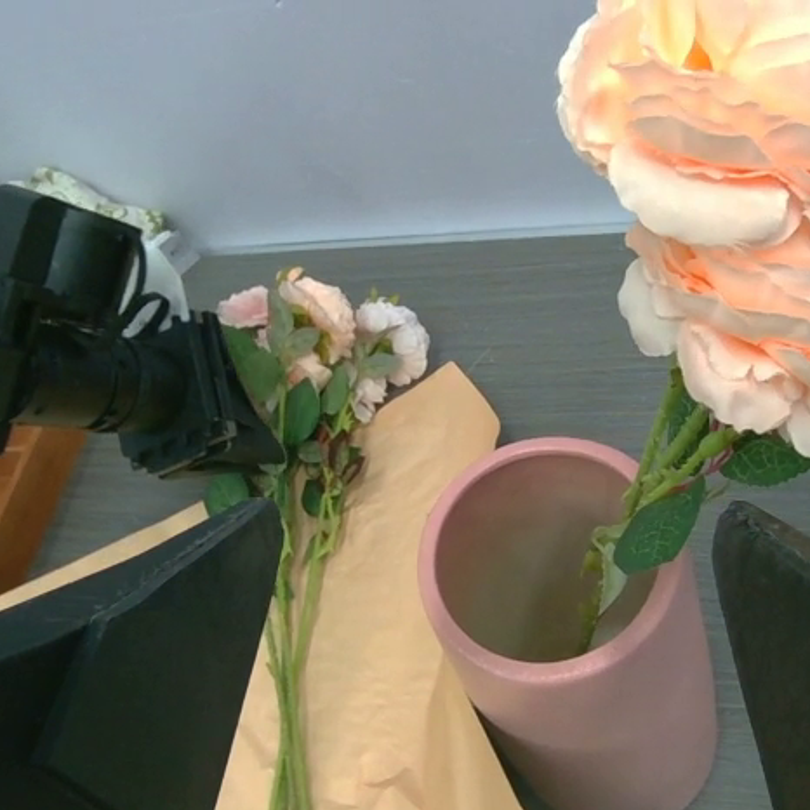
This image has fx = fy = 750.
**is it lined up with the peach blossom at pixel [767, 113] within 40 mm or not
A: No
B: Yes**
A

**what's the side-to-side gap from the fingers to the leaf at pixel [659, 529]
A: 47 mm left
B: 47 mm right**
B

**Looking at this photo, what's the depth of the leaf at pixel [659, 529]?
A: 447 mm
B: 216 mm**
B

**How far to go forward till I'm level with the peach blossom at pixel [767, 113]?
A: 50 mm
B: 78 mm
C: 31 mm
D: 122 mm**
C

